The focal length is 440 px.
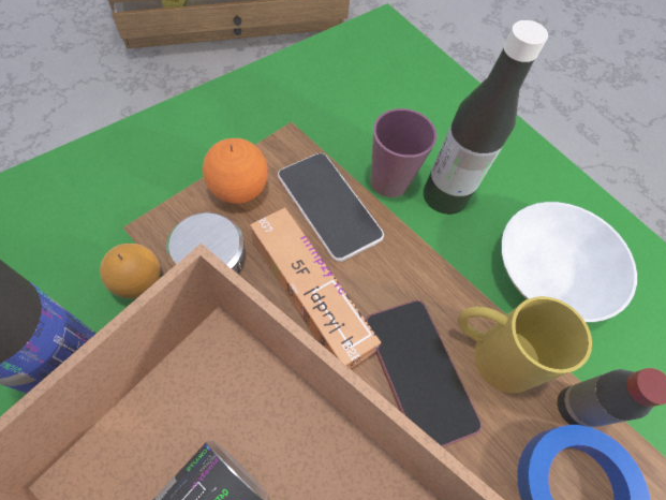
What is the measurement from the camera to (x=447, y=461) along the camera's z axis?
1.047ft

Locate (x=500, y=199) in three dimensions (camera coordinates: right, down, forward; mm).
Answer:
(219, -66, 593)

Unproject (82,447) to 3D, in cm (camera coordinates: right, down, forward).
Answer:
(-24.0, 19.0, 40.5)

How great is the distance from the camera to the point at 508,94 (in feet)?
1.396

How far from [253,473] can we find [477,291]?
0.317 meters

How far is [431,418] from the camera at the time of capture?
1.445ft

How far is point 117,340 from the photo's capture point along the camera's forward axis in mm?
358

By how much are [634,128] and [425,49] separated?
1230 mm

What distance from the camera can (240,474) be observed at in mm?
344

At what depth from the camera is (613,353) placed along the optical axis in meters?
0.501

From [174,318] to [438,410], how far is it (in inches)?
10.96

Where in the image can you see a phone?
[330, 207]

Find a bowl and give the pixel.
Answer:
(570, 259)

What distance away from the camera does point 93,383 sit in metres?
0.369

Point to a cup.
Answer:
(401, 140)

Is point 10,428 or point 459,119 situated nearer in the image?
point 10,428

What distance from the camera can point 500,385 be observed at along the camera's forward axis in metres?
0.458

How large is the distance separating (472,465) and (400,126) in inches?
15.14
